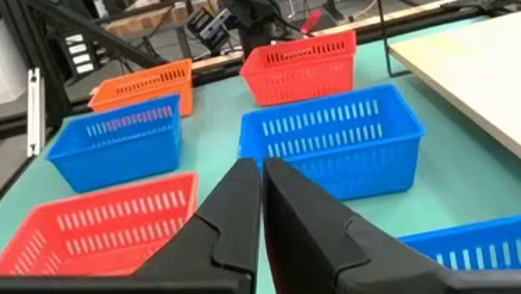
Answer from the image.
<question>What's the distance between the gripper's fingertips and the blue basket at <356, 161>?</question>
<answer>about 10.8 in</answer>
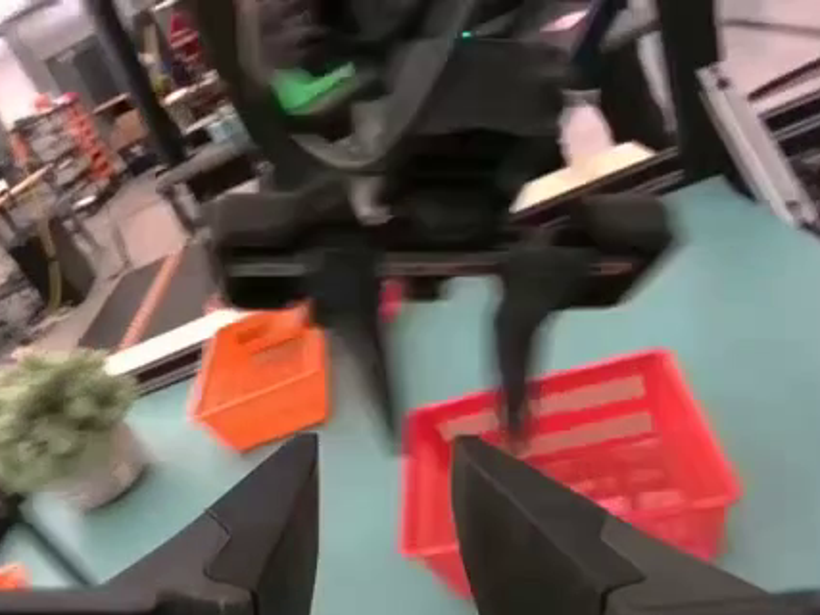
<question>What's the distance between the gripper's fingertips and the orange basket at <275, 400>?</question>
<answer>about 16.1 in</answer>
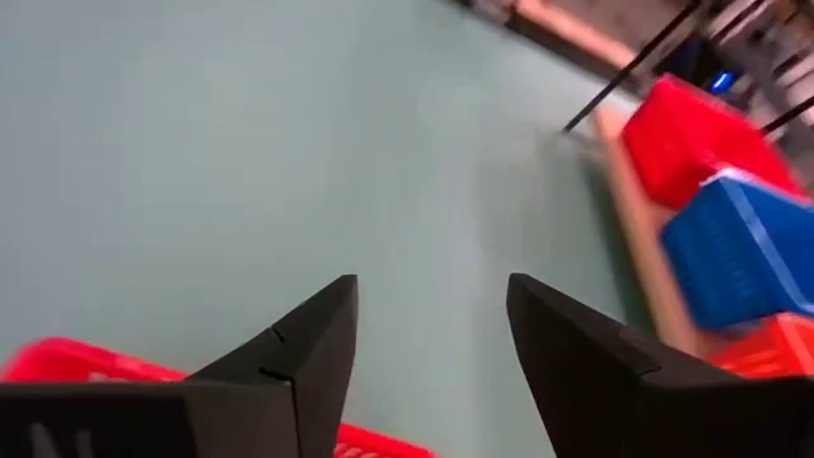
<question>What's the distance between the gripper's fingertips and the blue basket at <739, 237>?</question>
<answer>about 10.8 in</answer>
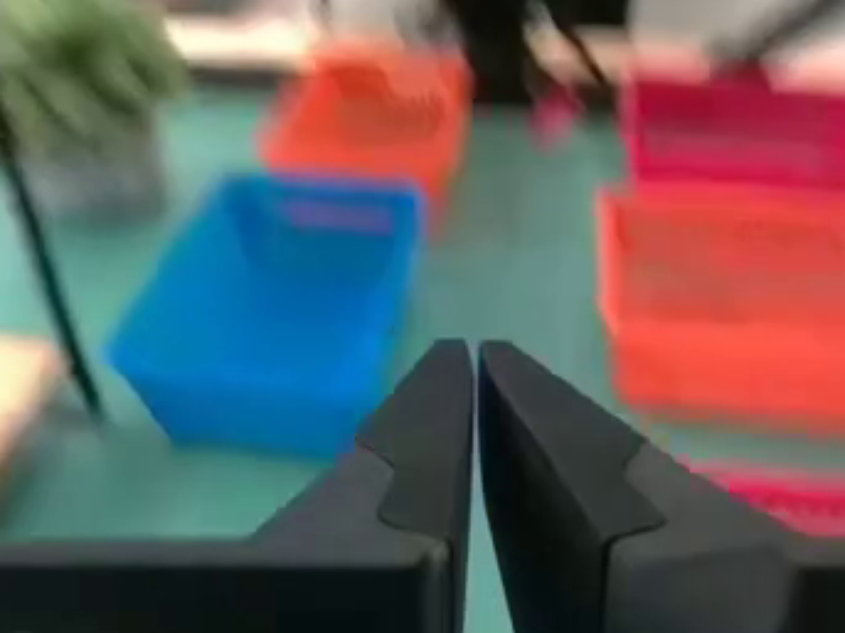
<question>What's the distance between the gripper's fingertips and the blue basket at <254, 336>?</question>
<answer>about 12.5 in</answer>
